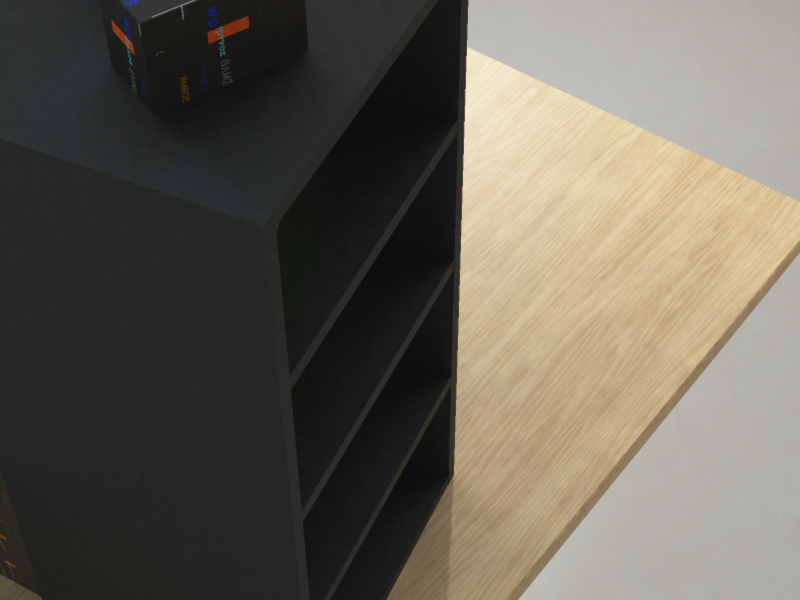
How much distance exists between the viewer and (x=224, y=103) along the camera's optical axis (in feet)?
3.704

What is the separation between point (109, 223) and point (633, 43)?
238.2 centimetres

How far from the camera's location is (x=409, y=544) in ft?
5.572

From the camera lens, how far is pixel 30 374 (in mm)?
1315

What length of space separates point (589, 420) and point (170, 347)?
2.441ft

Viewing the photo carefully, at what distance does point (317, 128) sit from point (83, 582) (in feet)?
2.094

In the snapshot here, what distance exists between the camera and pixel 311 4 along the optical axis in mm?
1203

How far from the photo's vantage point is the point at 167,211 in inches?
42.58

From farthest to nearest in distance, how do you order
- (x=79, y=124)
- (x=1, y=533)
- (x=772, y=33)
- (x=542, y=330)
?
1. (x=772, y=33)
2. (x=542, y=330)
3. (x=1, y=533)
4. (x=79, y=124)

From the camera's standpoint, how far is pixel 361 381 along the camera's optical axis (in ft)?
4.605

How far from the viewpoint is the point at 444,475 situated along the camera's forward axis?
1.758 meters

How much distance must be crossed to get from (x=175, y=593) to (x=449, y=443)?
0.365 m

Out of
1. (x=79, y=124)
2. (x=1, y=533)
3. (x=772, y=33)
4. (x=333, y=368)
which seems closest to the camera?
(x=79, y=124)

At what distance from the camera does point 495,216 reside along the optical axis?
2.045 meters

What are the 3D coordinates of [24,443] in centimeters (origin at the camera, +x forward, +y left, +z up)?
(140.4, 32.6, -12.5)

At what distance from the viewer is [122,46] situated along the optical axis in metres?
1.114

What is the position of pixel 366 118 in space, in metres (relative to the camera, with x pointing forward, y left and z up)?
(1.375, 0.029, 0.154)

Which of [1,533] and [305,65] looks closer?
[305,65]

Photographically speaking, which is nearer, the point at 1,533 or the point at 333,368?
the point at 333,368

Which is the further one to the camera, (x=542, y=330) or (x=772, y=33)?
(x=772, y=33)

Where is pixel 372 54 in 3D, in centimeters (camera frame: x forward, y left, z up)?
(116.4, 2.0, 17.7)

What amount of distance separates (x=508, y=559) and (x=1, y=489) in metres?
0.528

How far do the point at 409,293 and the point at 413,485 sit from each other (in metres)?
0.345
